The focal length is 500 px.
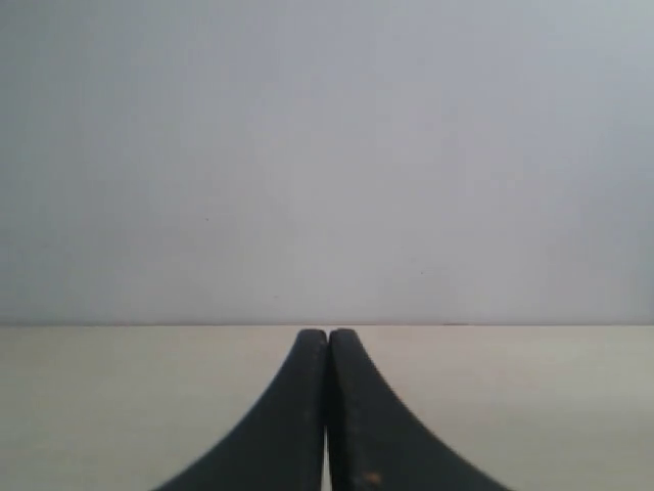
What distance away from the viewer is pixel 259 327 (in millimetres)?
729

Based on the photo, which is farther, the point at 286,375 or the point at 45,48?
the point at 45,48

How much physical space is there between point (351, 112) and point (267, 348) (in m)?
0.327

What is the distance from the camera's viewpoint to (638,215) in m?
0.664

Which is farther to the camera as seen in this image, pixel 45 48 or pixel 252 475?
pixel 45 48

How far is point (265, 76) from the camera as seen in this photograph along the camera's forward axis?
62.8 centimetres

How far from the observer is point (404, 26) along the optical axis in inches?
23.57

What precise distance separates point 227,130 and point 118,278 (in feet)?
0.916

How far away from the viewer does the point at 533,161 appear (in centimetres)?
64.6

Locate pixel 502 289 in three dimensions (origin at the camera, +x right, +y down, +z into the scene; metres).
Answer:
(0.249, 0.090, 0.713)

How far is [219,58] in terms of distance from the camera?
0.624 meters

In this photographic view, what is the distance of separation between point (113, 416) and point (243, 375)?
14.6 cm

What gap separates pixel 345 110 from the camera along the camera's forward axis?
2.088 ft

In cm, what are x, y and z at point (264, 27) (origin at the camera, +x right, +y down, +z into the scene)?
(-7.4, -23.9, 60.7)

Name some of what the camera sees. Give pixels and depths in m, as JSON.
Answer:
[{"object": "table", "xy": [123, 409], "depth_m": 0.556}]

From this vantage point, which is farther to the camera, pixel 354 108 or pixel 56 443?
pixel 354 108

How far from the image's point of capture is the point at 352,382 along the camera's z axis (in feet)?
0.297

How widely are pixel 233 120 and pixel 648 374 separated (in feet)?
1.919
